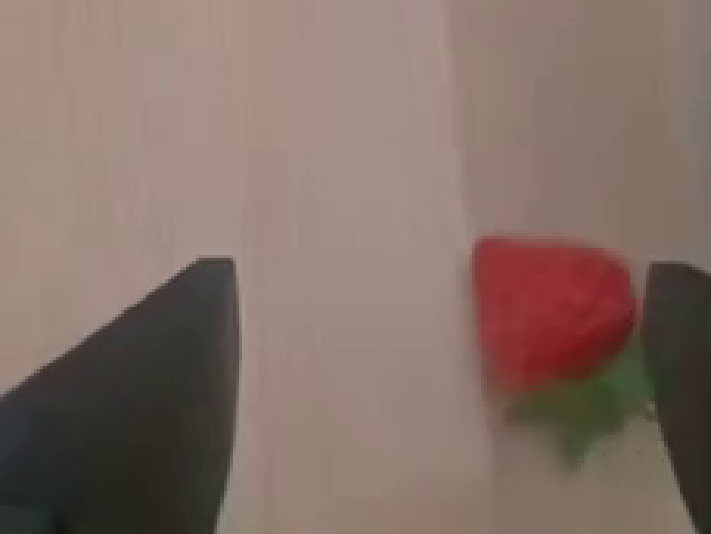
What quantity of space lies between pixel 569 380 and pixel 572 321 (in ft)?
0.043

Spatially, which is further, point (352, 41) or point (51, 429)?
point (352, 41)

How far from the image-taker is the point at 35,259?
228mm

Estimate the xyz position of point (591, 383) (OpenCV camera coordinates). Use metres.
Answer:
(0.048, 0.023, 0.210)

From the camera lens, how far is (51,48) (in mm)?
239

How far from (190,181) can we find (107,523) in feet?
0.556

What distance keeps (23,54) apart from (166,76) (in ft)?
0.116

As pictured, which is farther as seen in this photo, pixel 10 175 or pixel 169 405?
pixel 10 175

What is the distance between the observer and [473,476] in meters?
0.220

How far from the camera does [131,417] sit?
0.238 ft

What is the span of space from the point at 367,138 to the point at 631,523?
3.98 inches

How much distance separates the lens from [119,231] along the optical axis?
0.755ft

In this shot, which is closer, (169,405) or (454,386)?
(169,405)

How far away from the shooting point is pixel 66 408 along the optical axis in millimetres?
70

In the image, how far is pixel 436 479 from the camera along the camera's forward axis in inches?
8.67

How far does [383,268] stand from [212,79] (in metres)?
0.061

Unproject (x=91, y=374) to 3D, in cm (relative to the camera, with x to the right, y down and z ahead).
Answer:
(-1.9, 0.8, 7.5)

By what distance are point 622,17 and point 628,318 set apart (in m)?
0.081

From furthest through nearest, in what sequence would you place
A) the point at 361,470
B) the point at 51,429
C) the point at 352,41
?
the point at 352,41
the point at 361,470
the point at 51,429

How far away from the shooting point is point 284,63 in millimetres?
240

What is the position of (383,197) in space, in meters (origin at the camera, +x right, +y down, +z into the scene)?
(0.006, -0.017, 0.233)

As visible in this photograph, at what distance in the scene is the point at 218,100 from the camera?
0.237 metres

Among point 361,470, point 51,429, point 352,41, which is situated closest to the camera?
point 51,429
